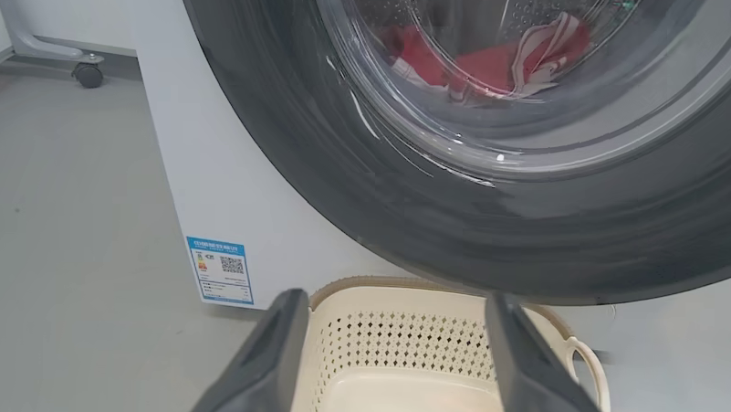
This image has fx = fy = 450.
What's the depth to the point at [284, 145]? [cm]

35.3 cm

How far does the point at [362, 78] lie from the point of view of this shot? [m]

0.350 m

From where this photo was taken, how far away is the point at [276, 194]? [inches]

17.0 in

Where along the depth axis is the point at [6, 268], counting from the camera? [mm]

591 mm

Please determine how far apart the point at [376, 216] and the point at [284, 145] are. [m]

0.089 m

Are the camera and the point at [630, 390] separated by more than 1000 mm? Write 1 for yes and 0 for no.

0

